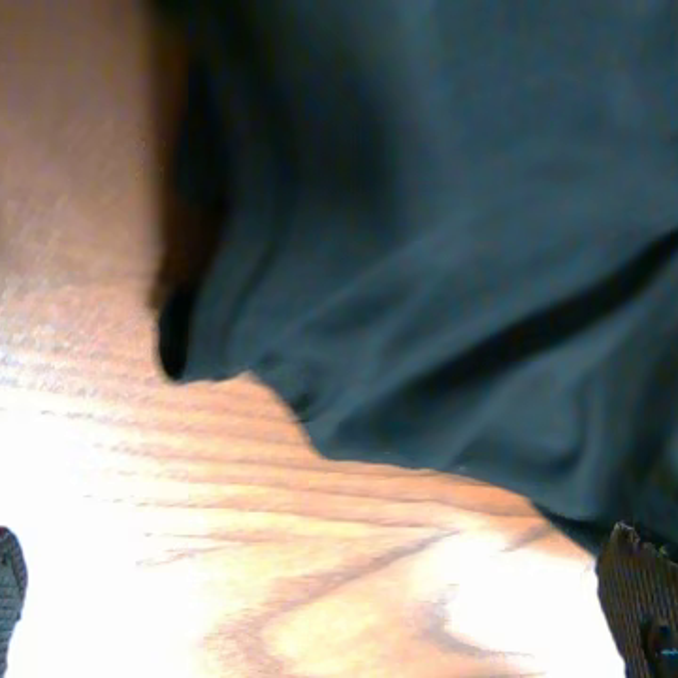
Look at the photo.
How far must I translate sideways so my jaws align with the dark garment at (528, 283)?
Approximately 9.2 cm to the right.
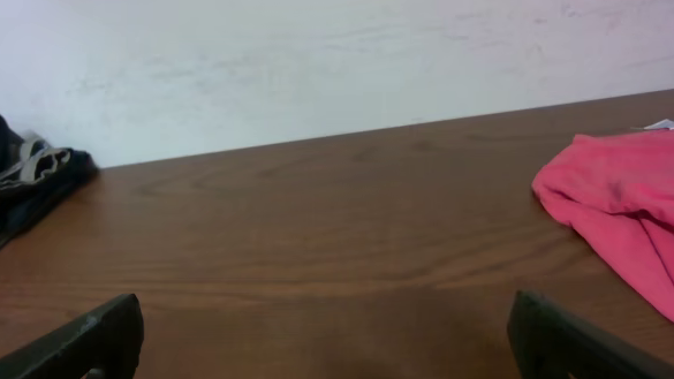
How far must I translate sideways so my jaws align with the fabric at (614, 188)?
Approximately 28.4 cm to the right.
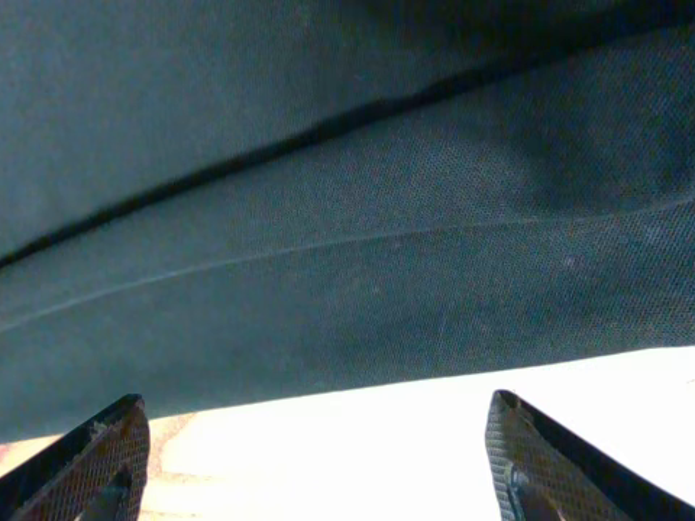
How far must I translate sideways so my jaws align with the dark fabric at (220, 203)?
Approximately 3.3 cm to the left.
